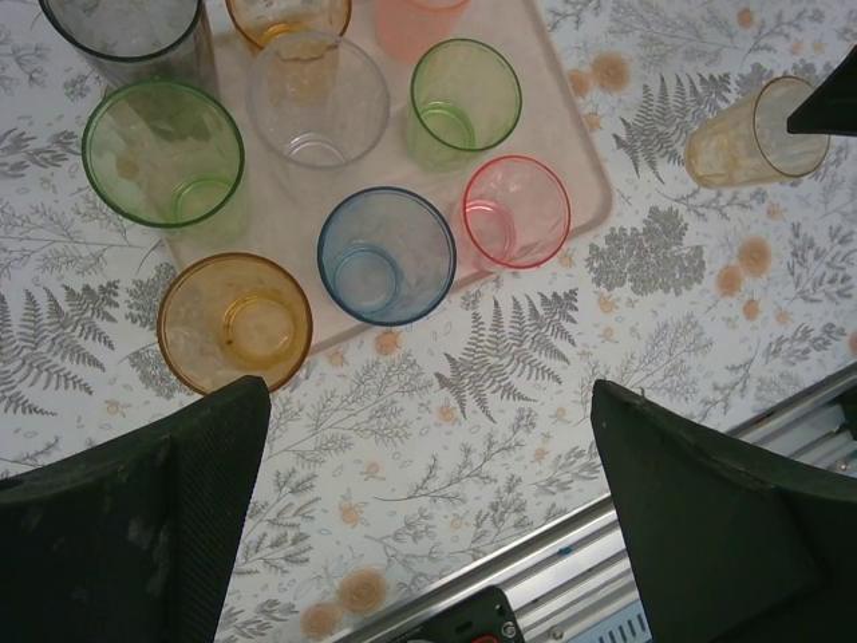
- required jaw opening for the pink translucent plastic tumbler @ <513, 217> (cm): 8.8
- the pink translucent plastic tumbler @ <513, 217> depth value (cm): 45.8
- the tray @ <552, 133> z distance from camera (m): 0.487
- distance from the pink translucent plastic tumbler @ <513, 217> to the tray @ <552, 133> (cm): 9.9
